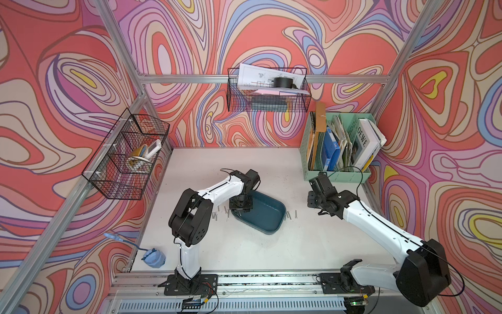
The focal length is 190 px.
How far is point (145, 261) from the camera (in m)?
0.731
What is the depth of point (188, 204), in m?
0.515
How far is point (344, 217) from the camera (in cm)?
57.5
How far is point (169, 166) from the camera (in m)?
1.143
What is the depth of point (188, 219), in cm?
51.9
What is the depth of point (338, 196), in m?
0.598
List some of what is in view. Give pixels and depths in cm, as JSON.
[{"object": "white tube in left basket", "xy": [153, 149], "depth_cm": 75.5}, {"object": "blue binder in organizer", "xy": [331, 156], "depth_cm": 95.5}]
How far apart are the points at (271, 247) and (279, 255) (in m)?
0.045
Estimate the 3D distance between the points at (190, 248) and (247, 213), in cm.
43.2
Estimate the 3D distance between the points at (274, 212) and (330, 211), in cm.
38.2
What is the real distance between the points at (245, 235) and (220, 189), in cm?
39.5
